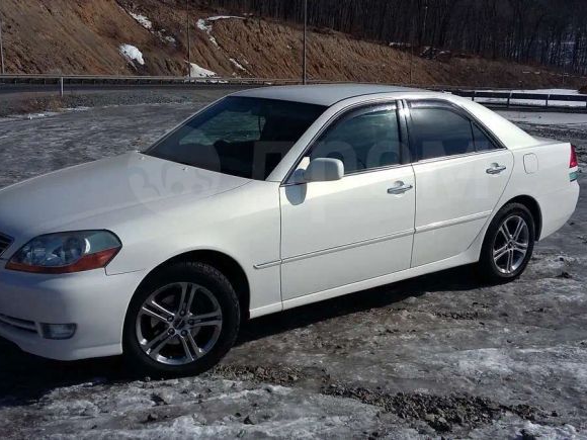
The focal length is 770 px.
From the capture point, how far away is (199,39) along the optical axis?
6521 cm

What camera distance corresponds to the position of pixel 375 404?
167 inches

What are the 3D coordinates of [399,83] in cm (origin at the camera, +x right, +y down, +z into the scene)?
(1064, -1374, 7751)

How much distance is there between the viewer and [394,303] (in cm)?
598

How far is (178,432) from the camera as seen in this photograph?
3.86 metres

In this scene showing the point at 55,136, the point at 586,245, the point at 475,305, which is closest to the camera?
the point at 475,305

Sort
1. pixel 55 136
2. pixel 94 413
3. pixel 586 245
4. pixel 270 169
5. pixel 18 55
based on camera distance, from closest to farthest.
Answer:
pixel 94 413 < pixel 270 169 < pixel 586 245 < pixel 55 136 < pixel 18 55

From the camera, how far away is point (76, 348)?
4.19 m

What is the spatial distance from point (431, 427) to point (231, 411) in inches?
41.5

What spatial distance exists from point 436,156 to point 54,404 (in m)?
3.20

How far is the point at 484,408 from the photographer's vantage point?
420 centimetres

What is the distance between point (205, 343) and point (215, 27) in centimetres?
6701

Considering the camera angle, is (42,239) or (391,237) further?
(391,237)

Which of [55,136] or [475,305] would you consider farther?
[55,136]

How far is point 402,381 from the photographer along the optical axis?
4536 millimetres

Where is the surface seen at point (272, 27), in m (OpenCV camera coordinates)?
(-1.97, -18.29, 73.48)

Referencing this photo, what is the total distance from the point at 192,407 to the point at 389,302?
7.49ft

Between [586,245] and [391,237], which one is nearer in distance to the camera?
[391,237]

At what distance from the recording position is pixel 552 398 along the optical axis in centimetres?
434

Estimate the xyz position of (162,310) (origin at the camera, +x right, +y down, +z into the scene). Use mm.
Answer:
(-753, 518, 4455)

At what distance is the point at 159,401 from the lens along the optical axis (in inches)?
166

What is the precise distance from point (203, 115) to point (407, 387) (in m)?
2.75

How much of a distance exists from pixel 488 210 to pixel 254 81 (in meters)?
47.7
